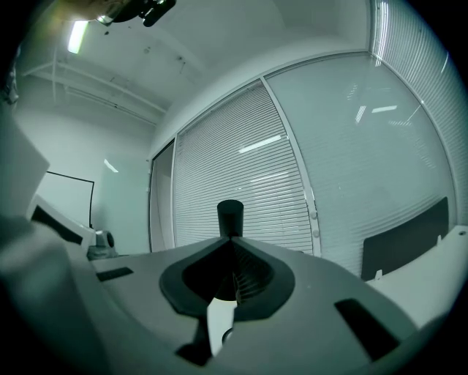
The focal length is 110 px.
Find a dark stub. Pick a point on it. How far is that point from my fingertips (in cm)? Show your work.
Where the fingertips would meet: at (227, 237), depth ≈ 10.7 cm
Dark stub: at (229, 216), depth ≈ 15.6 cm
Forward = object depth - fingertip depth = 15.6 - 10.7 = 4.9 cm
Right of the fingertips ≈ 0.0 cm
Down from the fingertips ≈ -0.8 cm
Total distance = sqrt(forward^2 + right^2 + down^2) = sqrt(4.9^2 + 0.0^2 + (-0.8)^2) = 5.0 cm
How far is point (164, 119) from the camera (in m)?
1.823
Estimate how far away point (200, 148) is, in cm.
103.8
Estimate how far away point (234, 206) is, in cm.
16.5
